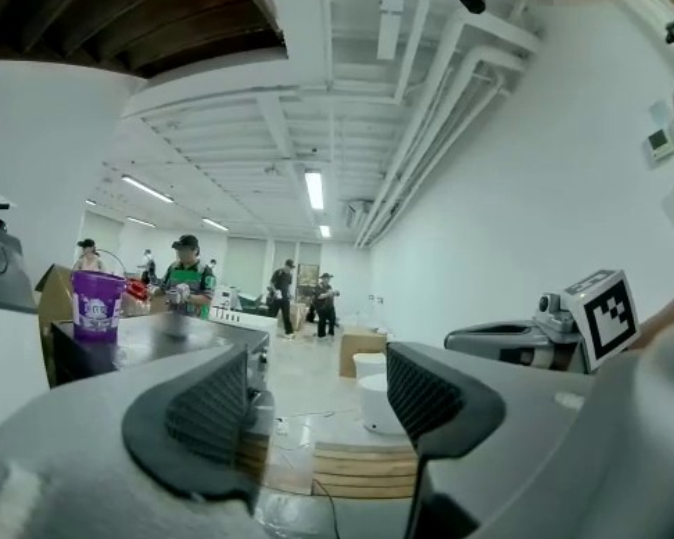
As far as I can tell, the surface at 208,186 is 3.1 m from the camera.
The camera sees the surface at 307,259 at a depth of 4.9 m.
The surface at 301,201 has a depth from the camera of 3.3 m.
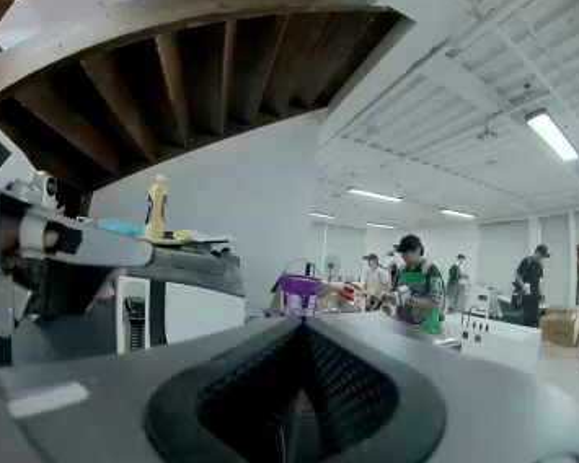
As far as I can tell, the surface at 331,149 is 3.2 m from the camera.
The camera sees the surface at 255,59 at a depth of 1.1 m.
The surface at 361,44 has a depth from the camera of 1.4 m.
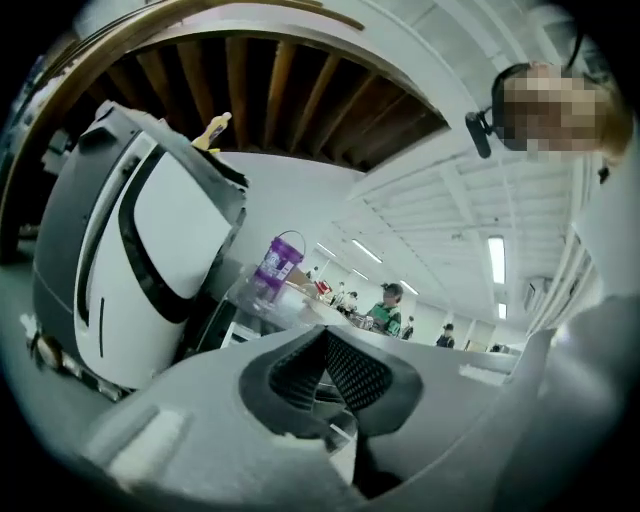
As far as I can tell, the surface at 262,232 is 1.6 m from the camera.
The camera sees the surface at 338,130 at a depth of 1.2 m.
The surface at 212,204 has a depth from the camera of 0.4 m.
